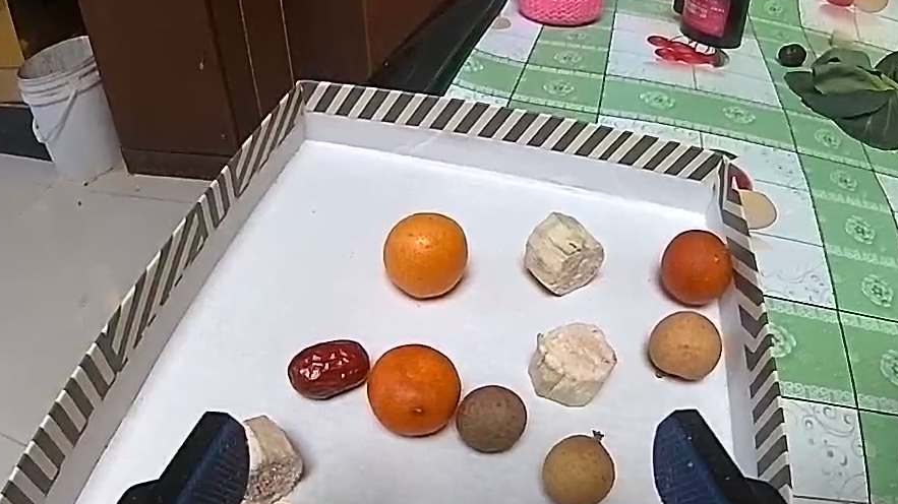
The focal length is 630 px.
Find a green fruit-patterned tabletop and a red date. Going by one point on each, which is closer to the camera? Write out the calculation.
Green fruit-patterned tabletop: pixel (888, 237), depth ≈ 29.8 cm
Red date: pixel (328, 369), depth ≈ 21.1 cm
Depths: 21.1 < 29.8
Closer to the camera: red date
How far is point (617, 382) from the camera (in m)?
0.229
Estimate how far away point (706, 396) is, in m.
0.223
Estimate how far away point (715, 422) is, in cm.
21.5
